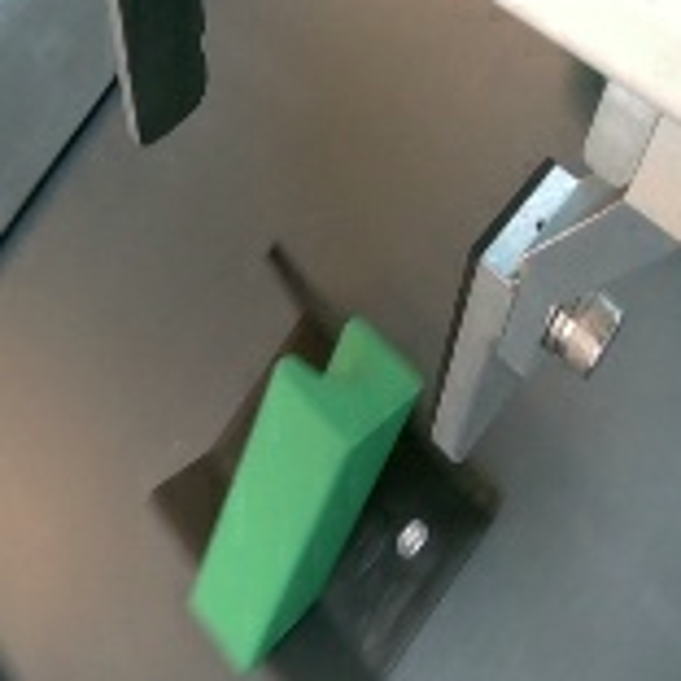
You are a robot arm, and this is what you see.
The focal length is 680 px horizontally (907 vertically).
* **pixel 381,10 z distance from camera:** 0.39 meters
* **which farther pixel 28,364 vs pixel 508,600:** pixel 28,364
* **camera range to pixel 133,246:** 0.39 meters
